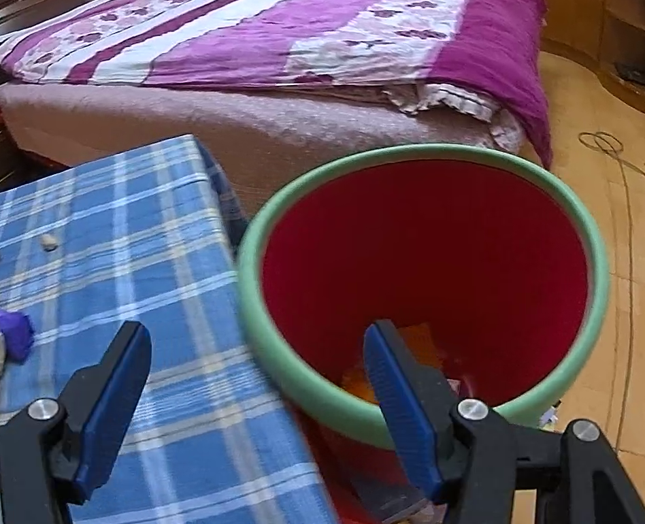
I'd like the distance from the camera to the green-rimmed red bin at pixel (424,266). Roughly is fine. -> The camera is 417 mm from the green-rimmed red bin at pixel (424,266).
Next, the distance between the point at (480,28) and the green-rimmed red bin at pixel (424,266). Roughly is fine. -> Roughly 715 mm.
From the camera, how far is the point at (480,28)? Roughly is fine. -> I'd estimate 810 mm.
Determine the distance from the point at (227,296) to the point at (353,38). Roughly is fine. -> I'd say 661 mm.
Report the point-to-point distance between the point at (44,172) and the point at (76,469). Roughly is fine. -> Approximately 1799 mm.
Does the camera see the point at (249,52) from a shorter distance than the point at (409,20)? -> Yes
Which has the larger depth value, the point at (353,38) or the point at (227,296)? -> The point at (353,38) is the more distant one.
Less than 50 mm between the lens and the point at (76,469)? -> No
